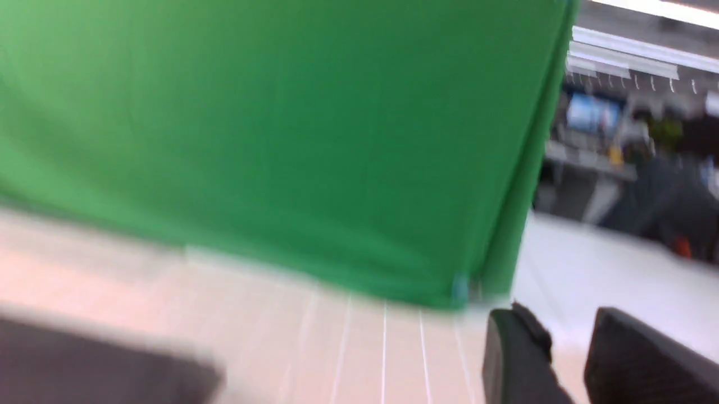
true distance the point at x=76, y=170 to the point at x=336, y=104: 15 in
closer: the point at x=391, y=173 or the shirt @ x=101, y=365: the shirt @ x=101, y=365
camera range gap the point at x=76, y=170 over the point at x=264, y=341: 5 in
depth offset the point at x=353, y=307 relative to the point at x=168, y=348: 7 in
